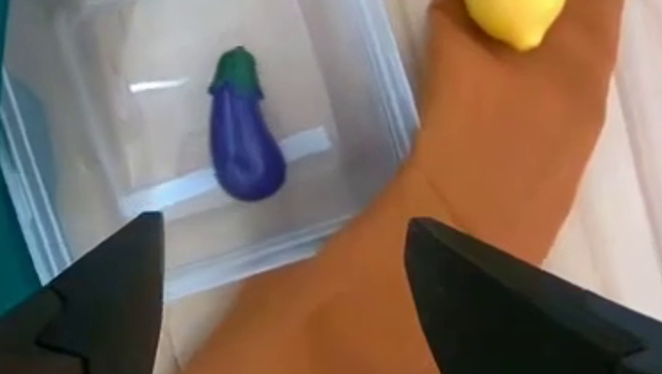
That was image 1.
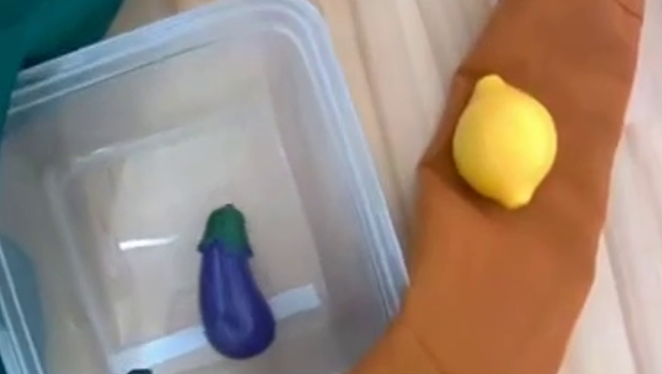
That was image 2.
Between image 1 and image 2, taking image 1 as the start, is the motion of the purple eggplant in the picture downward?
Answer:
yes
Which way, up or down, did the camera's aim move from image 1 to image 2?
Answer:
up
